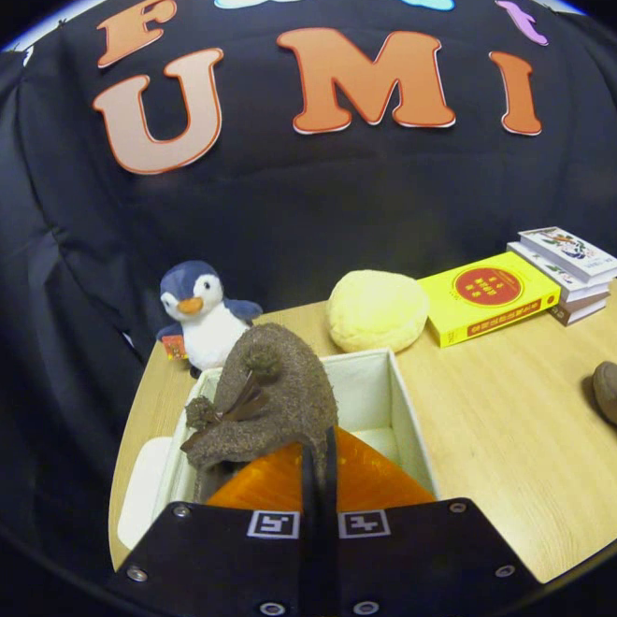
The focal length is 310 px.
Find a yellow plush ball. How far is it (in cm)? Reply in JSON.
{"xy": [376, 305], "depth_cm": 42.9}
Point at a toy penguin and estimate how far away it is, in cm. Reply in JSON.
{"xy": [214, 319], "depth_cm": 44.4}
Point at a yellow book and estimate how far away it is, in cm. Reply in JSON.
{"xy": [493, 291], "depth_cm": 49.7}
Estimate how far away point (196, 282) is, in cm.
41.0
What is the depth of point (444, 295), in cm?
52.6
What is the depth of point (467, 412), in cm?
35.1
